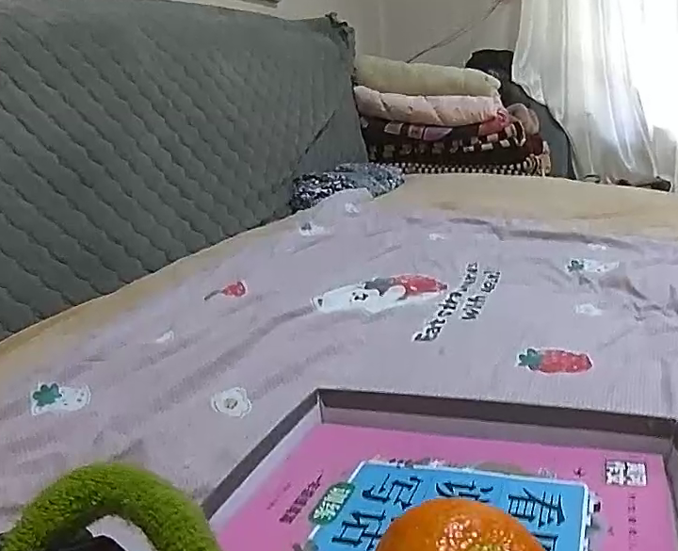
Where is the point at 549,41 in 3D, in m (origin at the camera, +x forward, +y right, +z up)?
(2.539, 0.930, 1.194)

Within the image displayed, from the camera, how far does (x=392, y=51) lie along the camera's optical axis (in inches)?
112.93

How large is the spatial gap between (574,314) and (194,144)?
89.9 cm

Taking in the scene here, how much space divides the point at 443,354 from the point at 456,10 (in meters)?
2.624

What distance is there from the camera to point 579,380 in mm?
511

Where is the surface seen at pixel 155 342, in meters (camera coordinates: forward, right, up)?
(0.693, -0.228, -0.071)

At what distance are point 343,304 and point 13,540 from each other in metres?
0.603

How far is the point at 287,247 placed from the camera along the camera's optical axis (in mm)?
989

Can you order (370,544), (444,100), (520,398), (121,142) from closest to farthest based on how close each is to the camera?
(370,544), (520,398), (121,142), (444,100)

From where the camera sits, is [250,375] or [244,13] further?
[244,13]

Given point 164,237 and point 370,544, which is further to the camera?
point 164,237

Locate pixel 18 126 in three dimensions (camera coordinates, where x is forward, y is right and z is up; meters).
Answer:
(0.821, -0.524, 0.273)

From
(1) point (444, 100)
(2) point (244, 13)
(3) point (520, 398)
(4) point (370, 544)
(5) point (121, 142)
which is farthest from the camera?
(1) point (444, 100)

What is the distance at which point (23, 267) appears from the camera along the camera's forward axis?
32.24 inches

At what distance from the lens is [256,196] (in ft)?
4.692

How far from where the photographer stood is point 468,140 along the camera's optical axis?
6.576 ft

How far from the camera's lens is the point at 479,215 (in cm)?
119.5

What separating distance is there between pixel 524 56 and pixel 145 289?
91.30 inches

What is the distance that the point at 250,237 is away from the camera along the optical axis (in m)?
1.156

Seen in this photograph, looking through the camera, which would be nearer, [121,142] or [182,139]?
[121,142]

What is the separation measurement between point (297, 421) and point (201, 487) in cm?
9.6

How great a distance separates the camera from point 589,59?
2.490 metres

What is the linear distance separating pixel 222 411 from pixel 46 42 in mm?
784
